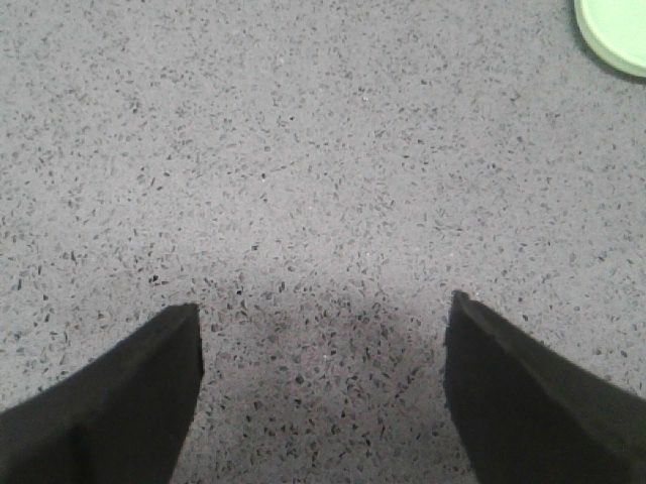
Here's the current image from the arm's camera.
**Could you estimate how far the spot at x=620, y=101 is from the camera?**
252 mm

**How far away does the spot at x=585, y=452 sit from the point where this was shot?**
67 mm

**Distance from camera: which is greater, the spot at x=543, y=57 or the spot at x=25, y=222?**
the spot at x=543, y=57

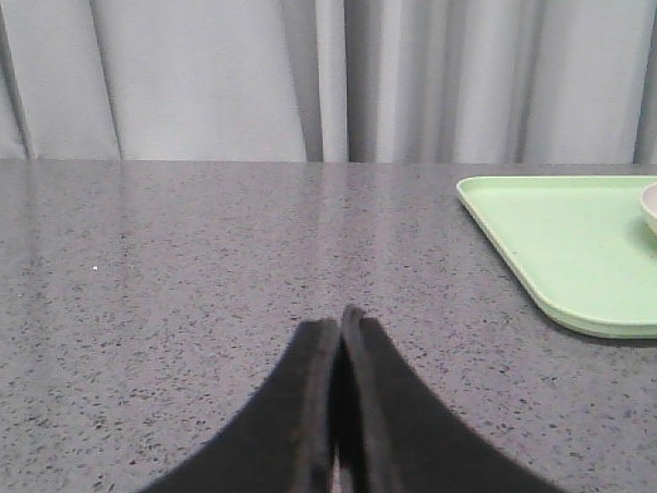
**Could you estimate how far the spot at x=325, y=126 is from the camera?**
628 mm

**How far away does the spot at x=202, y=29 sit from the point where this was shot?**
591 mm

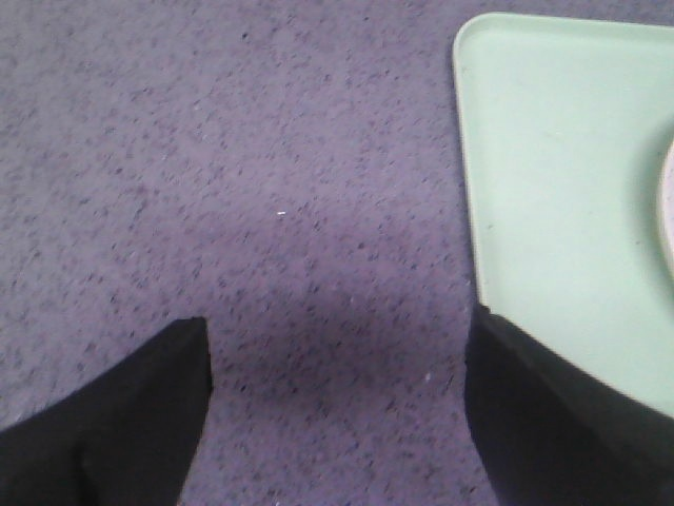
**Could you estimate how far the spot at x=514, y=40 is from the camera?**
350 mm

**How far away does the spot at x=284, y=226 sit from the point where this was shot?**
287 mm

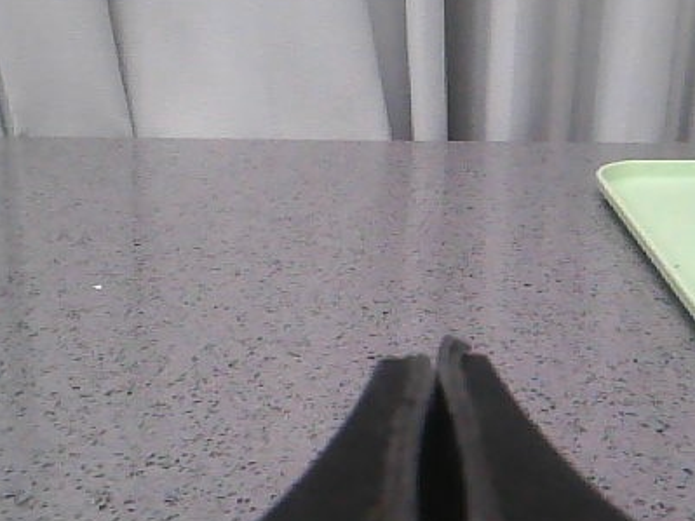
**Could you estimate how far the spot at x=162, y=251 is from the camera?**
448 mm

**How far away does the spot at x=169, y=396 sit from the point where this was shot?**
318 mm

